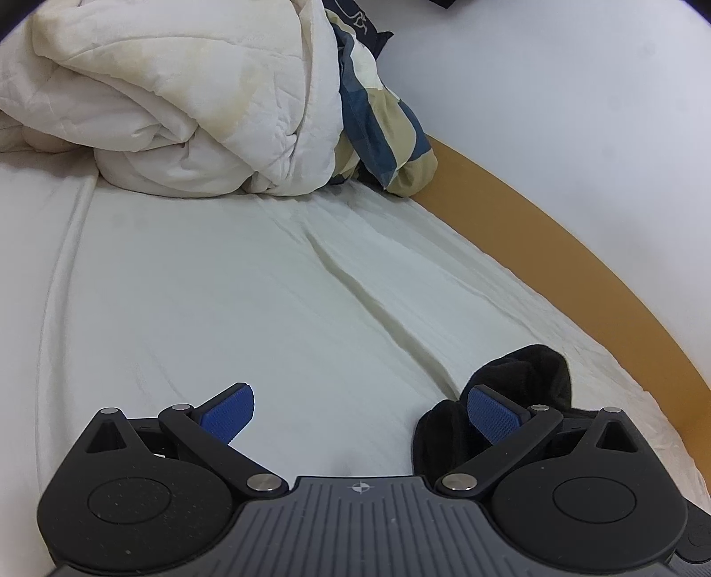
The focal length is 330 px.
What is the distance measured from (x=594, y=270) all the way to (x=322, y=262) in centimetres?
89.1

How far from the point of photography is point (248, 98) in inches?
13.02

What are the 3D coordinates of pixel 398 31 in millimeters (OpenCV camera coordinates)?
(129, -974, 886)

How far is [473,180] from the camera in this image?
0.936 m

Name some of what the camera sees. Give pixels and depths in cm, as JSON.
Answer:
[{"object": "white-sheeted bed", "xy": [222, 289], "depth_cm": 28.8}, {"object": "bunched white quilt", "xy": [178, 98], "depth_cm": 26.0}]

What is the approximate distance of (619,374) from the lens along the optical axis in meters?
0.792

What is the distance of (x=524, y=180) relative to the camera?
908 mm

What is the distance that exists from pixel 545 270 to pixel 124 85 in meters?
1.085

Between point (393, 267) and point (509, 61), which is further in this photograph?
point (509, 61)

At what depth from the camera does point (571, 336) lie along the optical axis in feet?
2.649

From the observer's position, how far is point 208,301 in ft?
0.869

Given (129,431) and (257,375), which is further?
(257,375)

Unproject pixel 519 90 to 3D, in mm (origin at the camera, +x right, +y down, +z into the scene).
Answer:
(503, -684, 812)

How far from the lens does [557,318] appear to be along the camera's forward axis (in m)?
0.847

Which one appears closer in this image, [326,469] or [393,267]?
[326,469]

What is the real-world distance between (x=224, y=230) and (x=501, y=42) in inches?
42.22

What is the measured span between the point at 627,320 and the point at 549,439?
1.119 m

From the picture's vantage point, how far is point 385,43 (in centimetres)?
92.2
